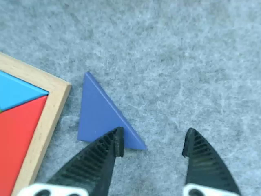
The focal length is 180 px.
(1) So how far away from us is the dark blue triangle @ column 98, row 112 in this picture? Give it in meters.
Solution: 0.126 m
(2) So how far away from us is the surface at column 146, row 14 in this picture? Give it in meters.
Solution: 0.122 m
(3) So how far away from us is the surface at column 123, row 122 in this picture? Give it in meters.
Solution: 0.126 m
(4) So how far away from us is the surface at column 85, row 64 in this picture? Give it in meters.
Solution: 0.127 m
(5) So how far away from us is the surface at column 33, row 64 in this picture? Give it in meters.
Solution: 0.128 m
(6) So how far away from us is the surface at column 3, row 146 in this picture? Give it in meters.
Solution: 0.127 m
